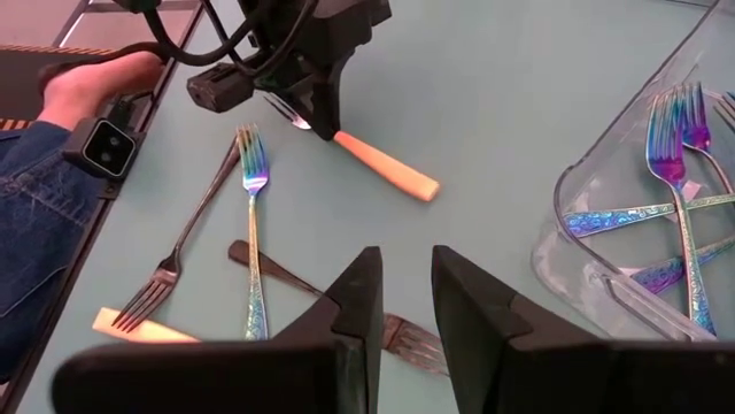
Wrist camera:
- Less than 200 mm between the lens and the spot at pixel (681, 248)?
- no
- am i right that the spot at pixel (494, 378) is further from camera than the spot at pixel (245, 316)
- no
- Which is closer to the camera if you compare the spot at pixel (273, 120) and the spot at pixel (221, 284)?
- the spot at pixel (221, 284)
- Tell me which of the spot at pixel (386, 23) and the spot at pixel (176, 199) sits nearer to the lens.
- the spot at pixel (176, 199)
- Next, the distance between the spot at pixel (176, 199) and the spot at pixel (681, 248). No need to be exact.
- 426 mm
